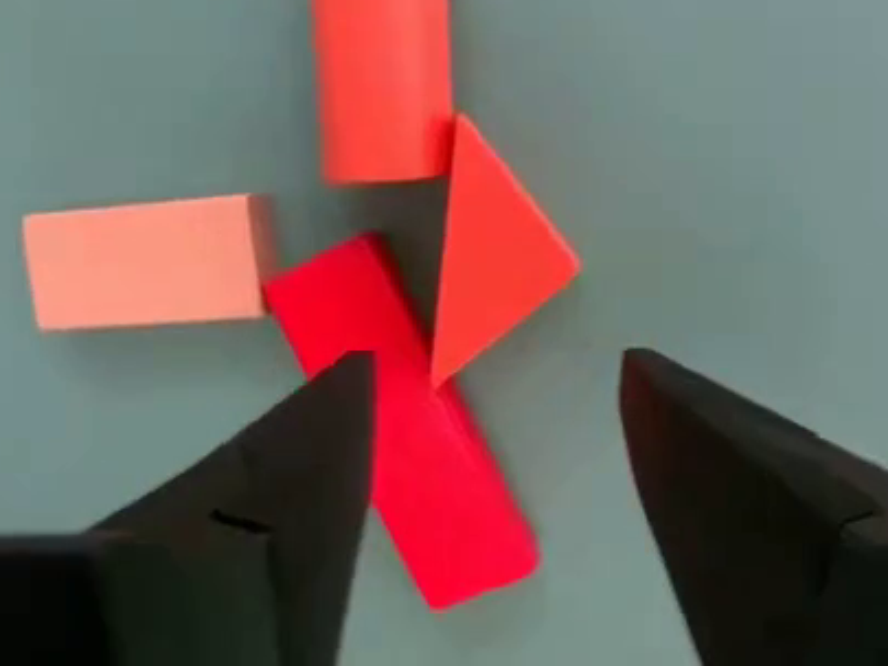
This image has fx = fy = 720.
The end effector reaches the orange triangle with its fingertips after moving 3 mm to the left, 5 mm up and 48 mm forward.
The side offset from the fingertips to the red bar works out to 23 mm to the left.
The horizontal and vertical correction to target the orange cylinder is 25 mm to the left and 50 mm up.
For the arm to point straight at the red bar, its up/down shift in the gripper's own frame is 41 mm down.
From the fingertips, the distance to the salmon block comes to 113 mm.
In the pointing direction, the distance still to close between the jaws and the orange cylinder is 64 mm.
